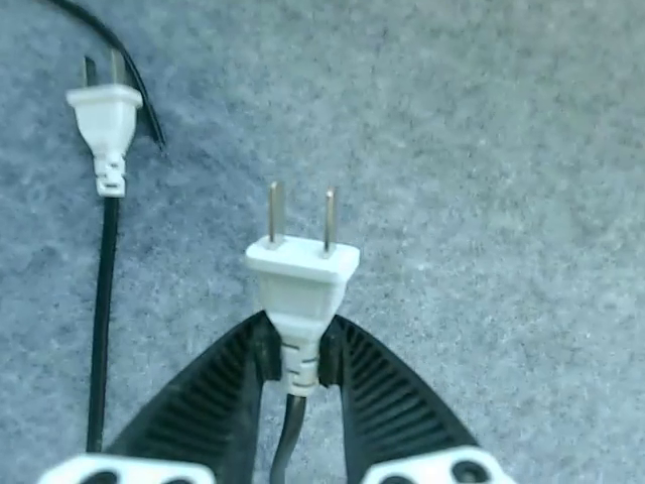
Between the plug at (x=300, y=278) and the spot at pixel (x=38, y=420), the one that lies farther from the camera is the spot at pixel (x=38, y=420).
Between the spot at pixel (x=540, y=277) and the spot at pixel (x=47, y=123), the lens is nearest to the spot at pixel (x=47, y=123).
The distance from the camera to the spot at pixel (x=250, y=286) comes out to 0.18 m.
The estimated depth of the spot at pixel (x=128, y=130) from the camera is 0.17 m.
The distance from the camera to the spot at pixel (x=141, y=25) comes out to 0.18 m.
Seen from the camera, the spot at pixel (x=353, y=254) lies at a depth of 0.11 m.
